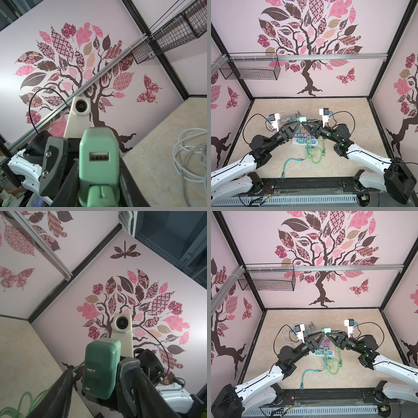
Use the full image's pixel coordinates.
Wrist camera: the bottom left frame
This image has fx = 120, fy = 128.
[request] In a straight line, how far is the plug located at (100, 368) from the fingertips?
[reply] 0.5 centimeters, roughly.
